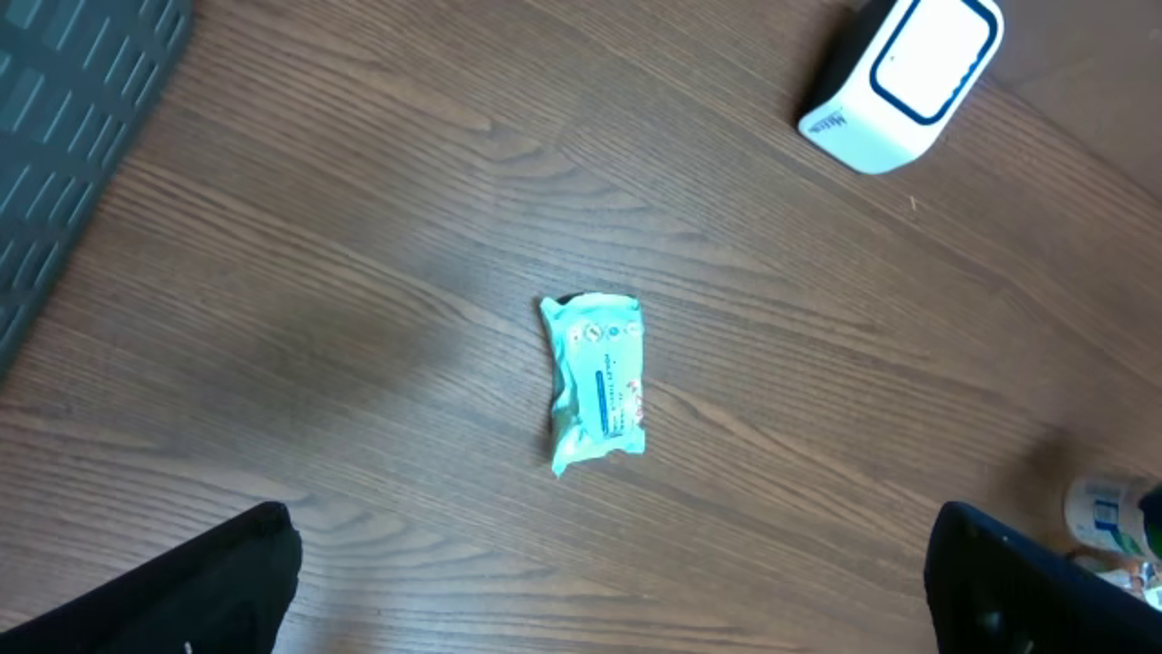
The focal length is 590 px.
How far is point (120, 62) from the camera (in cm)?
28.5
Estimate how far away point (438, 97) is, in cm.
40.5
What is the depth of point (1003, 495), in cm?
56.7
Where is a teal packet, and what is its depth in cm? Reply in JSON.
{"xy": [594, 326], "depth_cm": 42.2}
